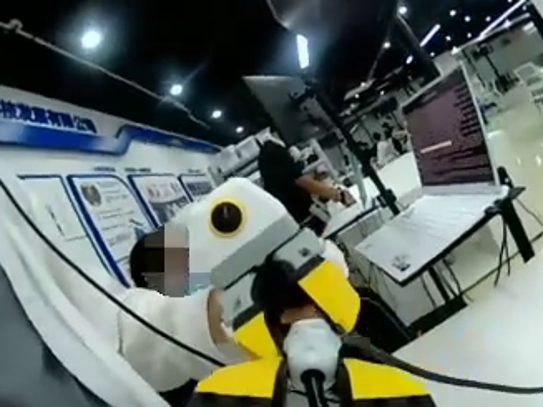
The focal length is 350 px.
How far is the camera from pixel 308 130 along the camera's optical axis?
5.073 ft

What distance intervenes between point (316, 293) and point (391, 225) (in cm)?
69.7

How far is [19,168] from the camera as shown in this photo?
1675 mm

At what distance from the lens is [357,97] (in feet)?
15.149

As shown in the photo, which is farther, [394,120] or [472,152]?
[394,120]

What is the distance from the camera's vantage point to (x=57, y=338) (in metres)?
0.231

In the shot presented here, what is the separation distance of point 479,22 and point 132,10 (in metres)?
5.430

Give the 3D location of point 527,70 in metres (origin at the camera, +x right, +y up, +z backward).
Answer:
(3.176, 1.729, -3.325)

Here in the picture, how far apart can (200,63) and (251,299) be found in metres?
3.778

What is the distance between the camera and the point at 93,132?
2641mm

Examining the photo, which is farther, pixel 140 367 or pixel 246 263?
pixel 140 367

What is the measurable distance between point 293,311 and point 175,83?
3.831m

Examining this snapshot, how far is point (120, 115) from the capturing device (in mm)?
3267

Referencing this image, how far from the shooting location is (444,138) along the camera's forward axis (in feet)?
2.188

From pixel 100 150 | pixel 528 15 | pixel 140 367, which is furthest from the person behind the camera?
pixel 528 15

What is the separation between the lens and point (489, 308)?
0.496 m

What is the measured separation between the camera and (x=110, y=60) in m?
2.676

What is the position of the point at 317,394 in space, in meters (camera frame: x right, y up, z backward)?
(0.014, -0.066, -0.107)

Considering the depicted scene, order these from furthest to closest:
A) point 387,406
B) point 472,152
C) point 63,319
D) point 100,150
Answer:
point 100,150, point 472,152, point 63,319, point 387,406

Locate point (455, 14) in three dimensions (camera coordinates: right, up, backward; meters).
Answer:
(2.958, 3.204, -4.611)

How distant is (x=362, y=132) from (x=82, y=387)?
464.9 cm

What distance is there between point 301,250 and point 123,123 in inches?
132.71

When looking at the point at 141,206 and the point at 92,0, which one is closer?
the point at 92,0
